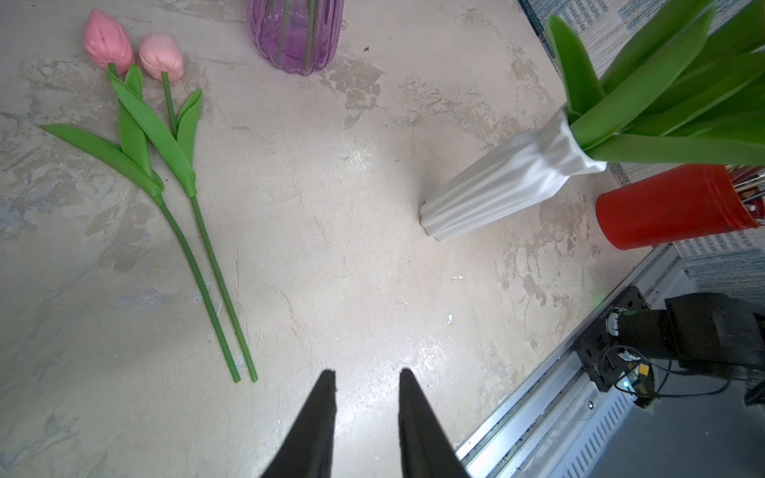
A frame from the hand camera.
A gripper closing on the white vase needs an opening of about 0.055 meters.
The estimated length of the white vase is 0.176 meters.
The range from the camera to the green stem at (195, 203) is 0.251 meters.
